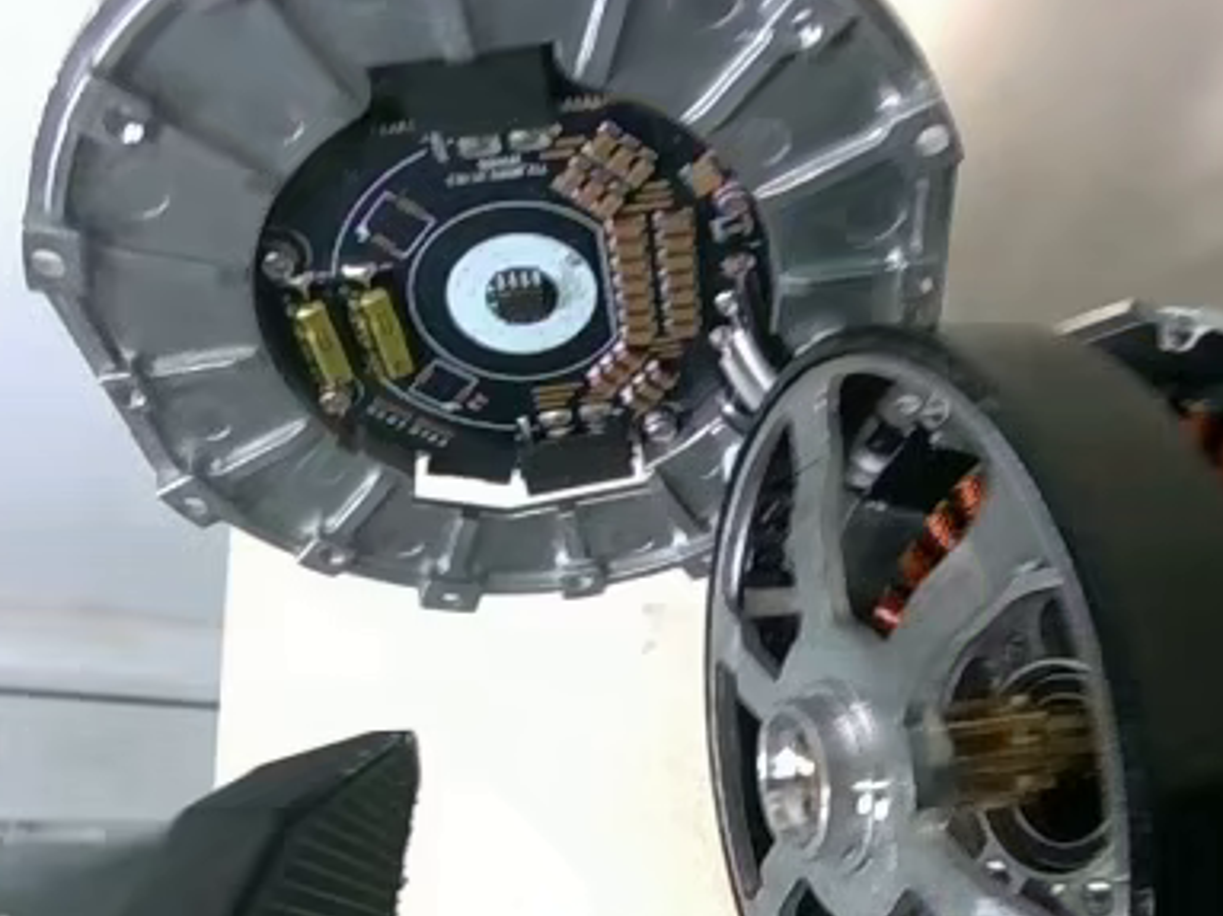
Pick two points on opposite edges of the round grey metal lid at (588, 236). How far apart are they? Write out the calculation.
Physical size ≈ 9.3 cm
Edge pixels: (27, 236), (946, 236)
Size in pixels = 946 - 27 = 919 px
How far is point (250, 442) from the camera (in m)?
0.145
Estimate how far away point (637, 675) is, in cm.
26.6
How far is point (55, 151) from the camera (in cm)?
11.1
